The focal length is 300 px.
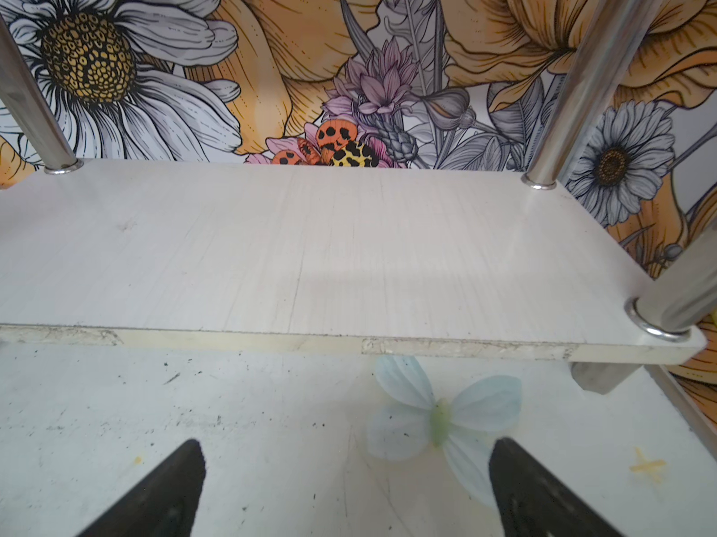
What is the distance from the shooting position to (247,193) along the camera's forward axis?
0.263 m

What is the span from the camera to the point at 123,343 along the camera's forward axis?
163 millimetres

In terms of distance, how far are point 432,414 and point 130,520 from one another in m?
0.176

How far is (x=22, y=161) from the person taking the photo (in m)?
0.403

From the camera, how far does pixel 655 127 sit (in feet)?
1.021

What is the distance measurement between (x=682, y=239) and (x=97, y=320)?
0.457m

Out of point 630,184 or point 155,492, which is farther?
point 630,184

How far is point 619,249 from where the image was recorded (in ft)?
0.752

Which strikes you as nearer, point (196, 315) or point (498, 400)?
point (196, 315)

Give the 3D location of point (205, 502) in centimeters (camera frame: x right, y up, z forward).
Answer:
(-8.4, -12.1, 15.8)

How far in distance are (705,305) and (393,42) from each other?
0.345 metres

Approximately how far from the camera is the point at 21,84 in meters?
0.242

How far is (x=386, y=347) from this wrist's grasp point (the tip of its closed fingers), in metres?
0.079

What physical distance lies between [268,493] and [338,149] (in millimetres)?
374

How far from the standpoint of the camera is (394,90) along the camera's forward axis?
14.95 inches

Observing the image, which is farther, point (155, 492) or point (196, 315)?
point (196, 315)

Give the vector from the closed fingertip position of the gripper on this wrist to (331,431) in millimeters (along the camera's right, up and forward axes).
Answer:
(-13, -43, 97)

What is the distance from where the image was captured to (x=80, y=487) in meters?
0.158

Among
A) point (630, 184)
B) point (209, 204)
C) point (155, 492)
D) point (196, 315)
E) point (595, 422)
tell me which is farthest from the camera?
point (630, 184)

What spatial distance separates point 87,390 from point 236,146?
1.032 ft

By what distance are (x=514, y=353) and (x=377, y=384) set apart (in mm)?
92

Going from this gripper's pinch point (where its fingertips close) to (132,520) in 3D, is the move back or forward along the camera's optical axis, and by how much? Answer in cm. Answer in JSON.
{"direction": "back", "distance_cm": 3.2}

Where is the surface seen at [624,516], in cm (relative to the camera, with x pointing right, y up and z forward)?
(14.8, -12.8, 16.6)

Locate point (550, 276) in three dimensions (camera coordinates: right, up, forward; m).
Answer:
(0.127, -0.006, 0.204)

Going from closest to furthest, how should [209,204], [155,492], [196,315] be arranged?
[155,492] < [196,315] < [209,204]

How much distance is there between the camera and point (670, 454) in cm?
19.1

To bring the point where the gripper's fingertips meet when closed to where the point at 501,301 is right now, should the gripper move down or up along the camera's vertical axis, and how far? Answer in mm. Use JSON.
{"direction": "up", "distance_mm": 36}
